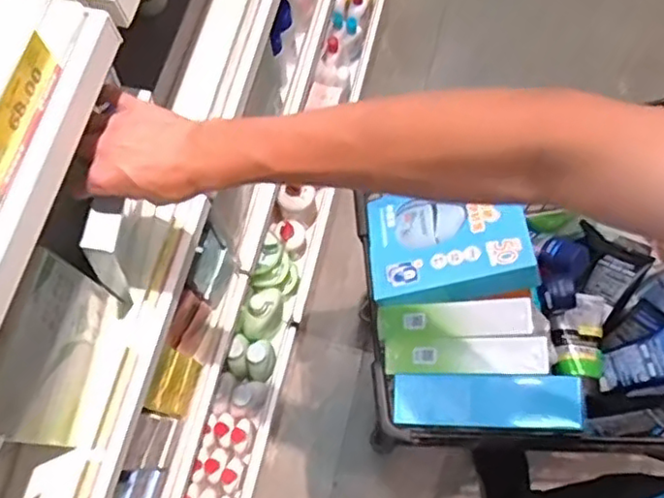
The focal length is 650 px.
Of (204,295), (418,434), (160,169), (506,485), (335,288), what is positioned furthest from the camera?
(335,288)

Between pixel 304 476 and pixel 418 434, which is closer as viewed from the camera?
pixel 418 434

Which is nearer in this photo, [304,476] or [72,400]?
[72,400]

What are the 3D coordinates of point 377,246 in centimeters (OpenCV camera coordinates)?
(5.5, -0.3, 79.2)

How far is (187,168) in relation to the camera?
1.522ft

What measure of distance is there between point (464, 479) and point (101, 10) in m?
1.180

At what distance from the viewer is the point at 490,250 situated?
0.736 meters

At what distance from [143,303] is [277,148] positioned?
0.996 feet

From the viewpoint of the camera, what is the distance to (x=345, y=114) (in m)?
0.401

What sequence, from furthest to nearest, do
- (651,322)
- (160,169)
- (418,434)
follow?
(651,322)
(418,434)
(160,169)

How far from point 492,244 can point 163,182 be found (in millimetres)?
406

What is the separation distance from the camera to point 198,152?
1.509ft

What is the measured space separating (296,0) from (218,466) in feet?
2.589

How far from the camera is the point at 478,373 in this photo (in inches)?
26.40

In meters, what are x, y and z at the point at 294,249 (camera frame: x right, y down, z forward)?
(-0.076, 0.001, 1.304)

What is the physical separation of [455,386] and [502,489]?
1.707 feet

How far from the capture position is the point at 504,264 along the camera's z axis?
2.370ft

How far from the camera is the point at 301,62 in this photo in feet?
3.630

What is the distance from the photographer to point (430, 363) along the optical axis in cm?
69.3

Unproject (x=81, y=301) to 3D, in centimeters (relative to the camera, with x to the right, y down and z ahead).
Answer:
(-22.1, 4.7, 57.4)

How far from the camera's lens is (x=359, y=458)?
140.4 cm

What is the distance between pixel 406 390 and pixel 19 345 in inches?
14.94

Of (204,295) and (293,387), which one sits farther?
(293,387)
